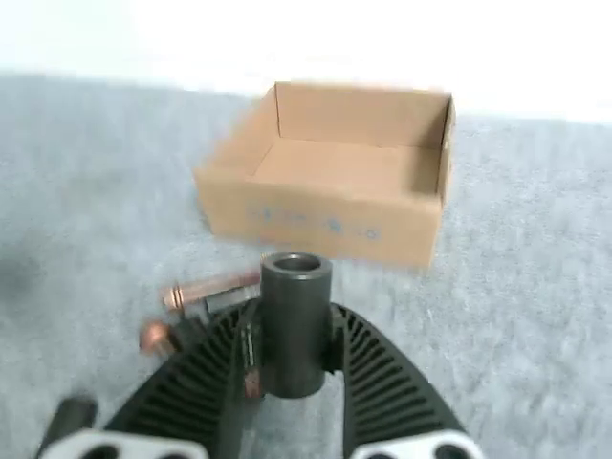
(1) Using depth, how far is the upright sleeve at (295, 281) from the spot at pixel (477, 235)?
Options: 0.15m | 0.22m
Solution: 0.22m
(2) Could you figure out which of the upright sleeve at (295, 281) and the spot at pixel (477, 235) is farther away?
Options: the spot at pixel (477, 235) | the upright sleeve at (295, 281)
Solution: the spot at pixel (477, 235)
(3) Which one is closer to the lens, the spot at pixel (123, 390) or the spot at pixel (191, 392), in this image?
Options: the spot at pixel (123, 390) | the spot at pixel (191, 392)
Solution: the spot at pixel (191, 392)
(4) Please determine how far apart the spot at pixel (191, 392) and the spot at pixel (248, 91) are.
Options: 0.89m | 1.81m | 0.22m | 0.44m
Solution: 0.44m
